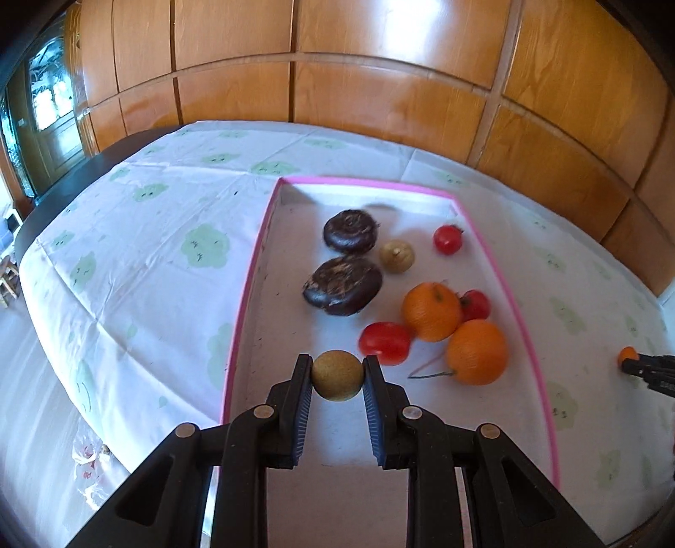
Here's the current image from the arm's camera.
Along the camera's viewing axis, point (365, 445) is 12cm out.
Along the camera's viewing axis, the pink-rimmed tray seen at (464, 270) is 22cm out.
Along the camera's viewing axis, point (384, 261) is 20cm out.
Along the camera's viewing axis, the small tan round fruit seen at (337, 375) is 10cm out.
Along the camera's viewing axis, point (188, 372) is 14cm out.
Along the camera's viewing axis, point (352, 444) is 12cm out.
